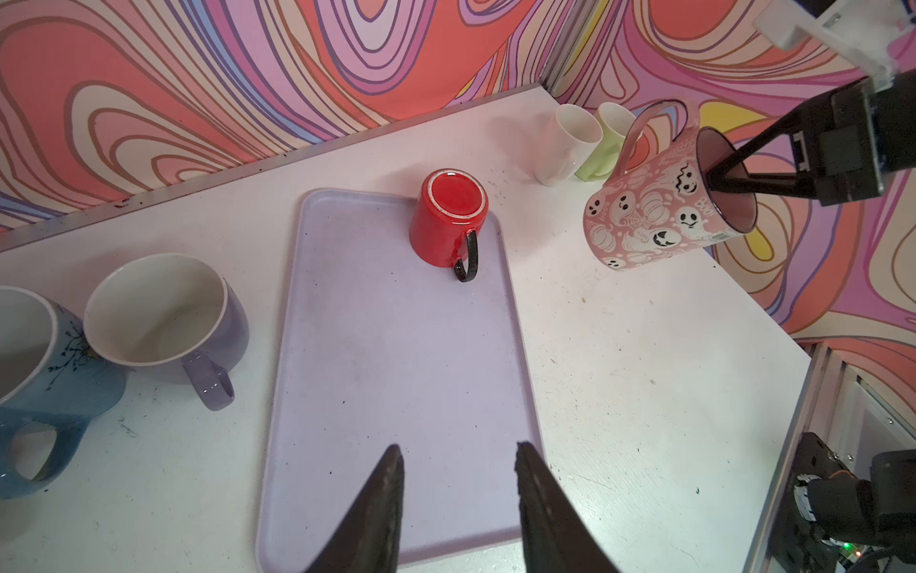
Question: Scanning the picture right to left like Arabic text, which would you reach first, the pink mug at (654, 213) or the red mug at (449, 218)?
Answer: the pink mug

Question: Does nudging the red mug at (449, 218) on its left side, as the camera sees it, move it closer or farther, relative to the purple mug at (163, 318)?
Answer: farther

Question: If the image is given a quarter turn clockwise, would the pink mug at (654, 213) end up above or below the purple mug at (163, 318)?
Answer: below

